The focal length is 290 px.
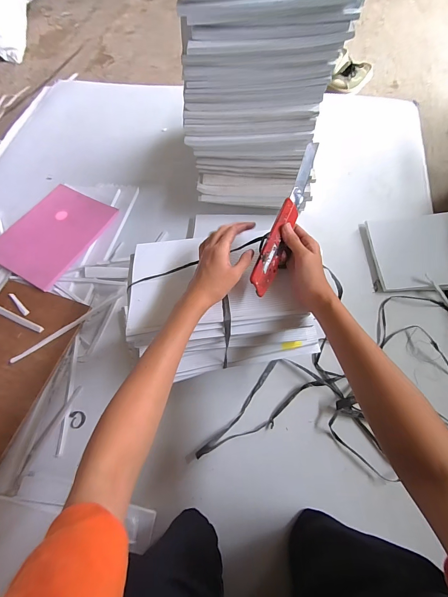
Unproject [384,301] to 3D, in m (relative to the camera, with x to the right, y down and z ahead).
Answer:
(0.363, 0.007, 0.672)

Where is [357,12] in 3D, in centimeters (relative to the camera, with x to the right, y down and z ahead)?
(20.4, -44.0, 45.6)

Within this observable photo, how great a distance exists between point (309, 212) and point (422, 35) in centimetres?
125.2

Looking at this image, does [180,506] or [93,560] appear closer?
[93,560]

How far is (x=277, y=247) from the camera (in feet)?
1.31

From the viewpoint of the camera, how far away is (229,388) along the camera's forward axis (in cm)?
60.0

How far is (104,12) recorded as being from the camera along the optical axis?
1569mm

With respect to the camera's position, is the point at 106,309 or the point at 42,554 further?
the point at 106,309

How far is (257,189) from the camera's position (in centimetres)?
71.8

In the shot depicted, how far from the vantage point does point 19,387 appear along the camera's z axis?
57.2cm

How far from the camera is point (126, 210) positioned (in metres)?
0.78

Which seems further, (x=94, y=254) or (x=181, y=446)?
(x=94, y=254)

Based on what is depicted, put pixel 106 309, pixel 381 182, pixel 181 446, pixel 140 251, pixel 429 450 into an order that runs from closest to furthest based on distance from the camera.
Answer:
pixel 429 450
pixel 140 251
pixel 181 446
pixel 106 309
pixel 381 182

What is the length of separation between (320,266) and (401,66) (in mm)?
1375

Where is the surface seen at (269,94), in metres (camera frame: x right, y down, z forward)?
(0.086, -0.395, 0.573)

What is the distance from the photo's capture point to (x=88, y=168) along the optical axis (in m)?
0.95

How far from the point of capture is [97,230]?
747 millimetres

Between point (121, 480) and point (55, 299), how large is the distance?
501mm

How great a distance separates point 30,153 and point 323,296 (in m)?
1.07

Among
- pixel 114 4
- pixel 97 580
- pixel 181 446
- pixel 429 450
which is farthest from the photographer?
pixel 114 4

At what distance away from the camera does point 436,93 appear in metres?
1.14

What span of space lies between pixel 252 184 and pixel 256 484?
0.64m

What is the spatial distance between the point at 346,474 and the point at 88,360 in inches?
22.20
